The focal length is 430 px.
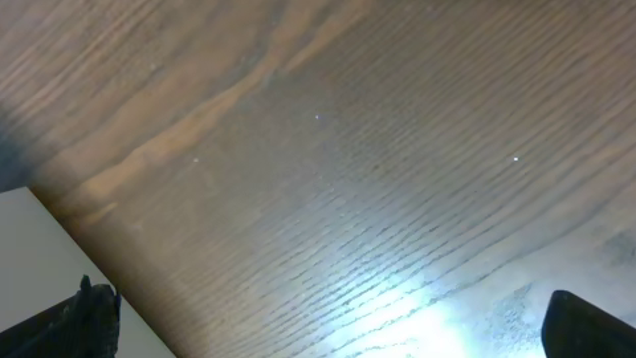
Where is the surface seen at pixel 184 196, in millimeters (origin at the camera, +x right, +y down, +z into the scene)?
(-84, 11, 273)

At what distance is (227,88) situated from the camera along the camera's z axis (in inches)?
10.02

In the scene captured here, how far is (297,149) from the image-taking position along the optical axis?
0.835 feet

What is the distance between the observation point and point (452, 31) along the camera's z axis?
22.6cm

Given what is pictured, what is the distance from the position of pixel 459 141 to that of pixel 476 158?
0.54 inches

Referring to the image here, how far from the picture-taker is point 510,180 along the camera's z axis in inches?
9.31

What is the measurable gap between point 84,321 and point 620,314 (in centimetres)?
27.3

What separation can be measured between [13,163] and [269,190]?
0.177m

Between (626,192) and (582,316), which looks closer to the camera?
(582,316)

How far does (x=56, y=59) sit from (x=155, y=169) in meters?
0.093

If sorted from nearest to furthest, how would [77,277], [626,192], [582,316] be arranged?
[582,316] → [626,192] → [77,277]

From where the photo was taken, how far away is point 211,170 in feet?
0.875

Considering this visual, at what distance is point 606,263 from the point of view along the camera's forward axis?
236 millimetres

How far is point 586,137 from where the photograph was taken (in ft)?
0.738

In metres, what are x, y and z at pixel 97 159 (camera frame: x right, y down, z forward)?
(-0.142, -0.013, 0.279)

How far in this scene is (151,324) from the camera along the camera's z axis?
0.976 ft

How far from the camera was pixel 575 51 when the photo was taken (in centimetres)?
21.7

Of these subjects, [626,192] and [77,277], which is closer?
[626,192]

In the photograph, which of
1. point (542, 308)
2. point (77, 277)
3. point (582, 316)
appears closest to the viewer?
point (582, 316)

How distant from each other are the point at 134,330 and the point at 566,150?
0.938ft

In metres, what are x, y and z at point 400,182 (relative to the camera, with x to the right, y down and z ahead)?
(0.048, 0.002, 0.248)

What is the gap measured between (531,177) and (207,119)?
0.624ft

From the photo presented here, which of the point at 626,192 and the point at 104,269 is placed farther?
the point at 104,269
